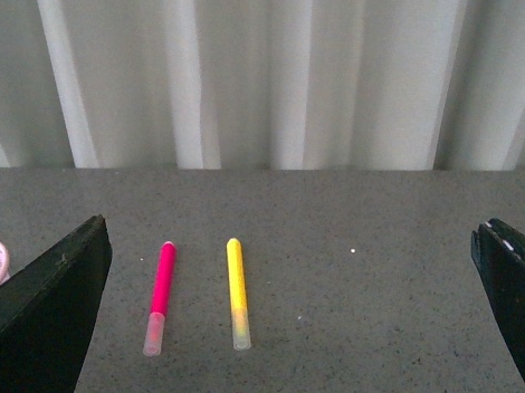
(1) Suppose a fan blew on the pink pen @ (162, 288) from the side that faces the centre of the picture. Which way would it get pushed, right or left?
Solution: Left.
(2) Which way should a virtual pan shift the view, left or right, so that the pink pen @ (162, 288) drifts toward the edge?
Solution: Right.
